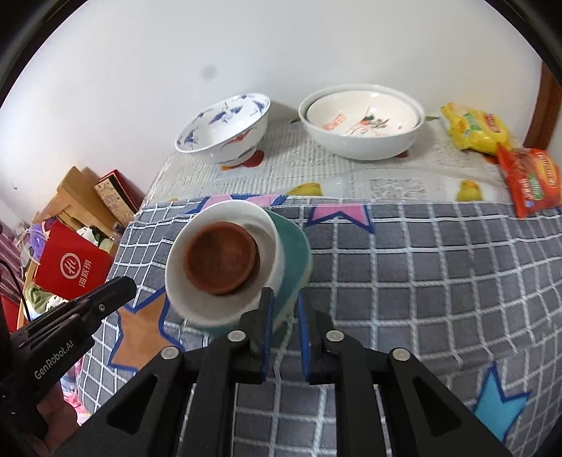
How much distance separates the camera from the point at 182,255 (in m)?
0.20

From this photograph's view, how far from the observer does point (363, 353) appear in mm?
66

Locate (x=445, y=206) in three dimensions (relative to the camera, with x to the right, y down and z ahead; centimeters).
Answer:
(20.6, -4.2, 22.2)

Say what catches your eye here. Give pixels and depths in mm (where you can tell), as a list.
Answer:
- red bag (69, 267)
- white bowl (176, 282): 191 mm
- blue-patterned bowl (224, 130): 392 mm
- teal plate (295, 253): 199 mm

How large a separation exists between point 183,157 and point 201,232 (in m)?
0.33

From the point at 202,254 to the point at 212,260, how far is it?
0.040 feet

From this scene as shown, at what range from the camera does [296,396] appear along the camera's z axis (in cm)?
16.7

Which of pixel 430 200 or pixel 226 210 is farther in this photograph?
pixel 430 200

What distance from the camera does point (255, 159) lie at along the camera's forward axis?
1.185 feet

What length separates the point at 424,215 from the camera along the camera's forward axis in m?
0.23

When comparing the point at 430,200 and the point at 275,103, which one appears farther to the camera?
the point at 275,103

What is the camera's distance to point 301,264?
0.19m

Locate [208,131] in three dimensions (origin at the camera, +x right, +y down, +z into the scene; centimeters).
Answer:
(-15.8, -22.0, 38.2)

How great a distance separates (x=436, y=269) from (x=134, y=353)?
0.40 m

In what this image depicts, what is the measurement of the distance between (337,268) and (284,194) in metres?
0.12

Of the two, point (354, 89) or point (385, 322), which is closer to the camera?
point (385, 322)

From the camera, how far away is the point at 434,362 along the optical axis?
0.476 ft

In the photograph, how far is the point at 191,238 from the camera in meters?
0.21
